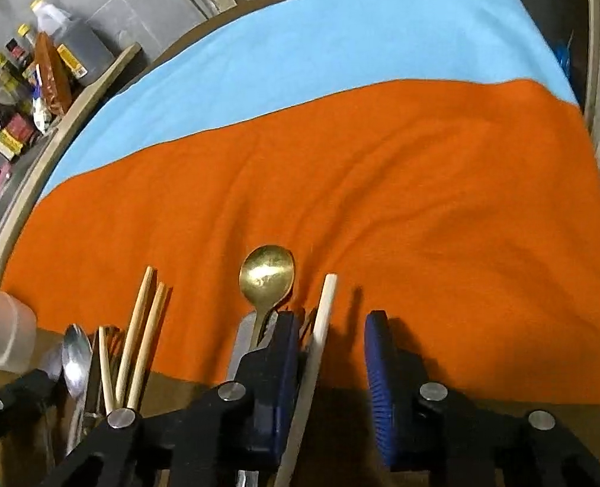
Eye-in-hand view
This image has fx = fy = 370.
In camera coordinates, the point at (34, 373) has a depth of 0.165 m.
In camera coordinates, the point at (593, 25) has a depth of 0.442 m.
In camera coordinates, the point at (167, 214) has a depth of 0.205 m.
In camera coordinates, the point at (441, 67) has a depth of 0.170 m.
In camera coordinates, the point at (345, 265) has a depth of 0.142 m.
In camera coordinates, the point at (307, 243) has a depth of 0.155 m.
